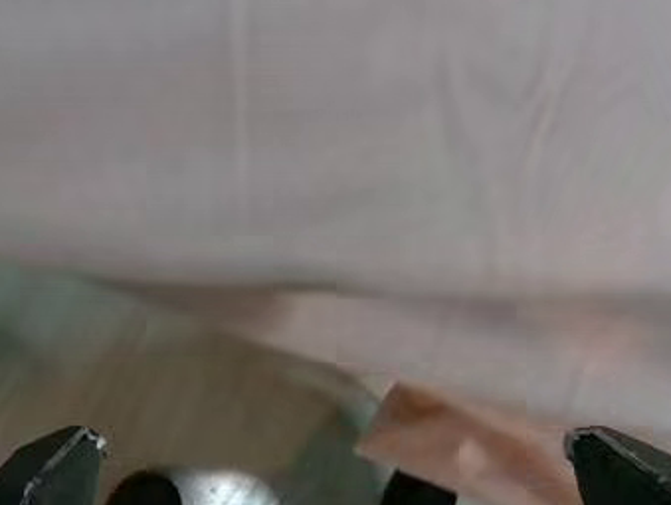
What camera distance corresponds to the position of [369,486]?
0.683 m

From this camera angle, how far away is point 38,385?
607 mm

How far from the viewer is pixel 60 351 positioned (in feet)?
2.016

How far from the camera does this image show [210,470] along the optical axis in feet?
2.112

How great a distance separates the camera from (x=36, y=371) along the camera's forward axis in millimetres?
607

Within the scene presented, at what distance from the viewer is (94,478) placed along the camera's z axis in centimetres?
10.4

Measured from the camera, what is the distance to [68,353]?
2.021 feet
